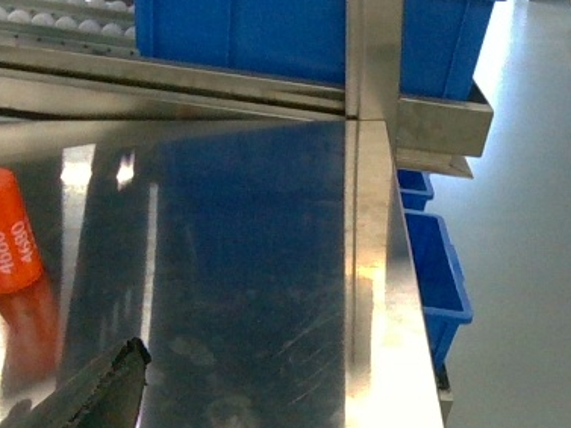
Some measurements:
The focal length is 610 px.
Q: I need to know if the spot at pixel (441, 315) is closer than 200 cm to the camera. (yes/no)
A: yes
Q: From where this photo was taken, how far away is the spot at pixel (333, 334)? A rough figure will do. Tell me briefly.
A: Close to 41 cm.
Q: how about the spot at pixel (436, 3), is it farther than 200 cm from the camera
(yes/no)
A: no
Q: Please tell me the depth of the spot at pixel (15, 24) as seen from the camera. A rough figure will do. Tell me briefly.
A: I'd estimate 97 cm.
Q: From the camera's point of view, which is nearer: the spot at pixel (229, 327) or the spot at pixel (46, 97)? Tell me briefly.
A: Pretty sure it's the spot at pixel (229, 327).
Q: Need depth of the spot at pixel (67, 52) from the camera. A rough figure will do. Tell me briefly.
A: 79 cm from the camera.
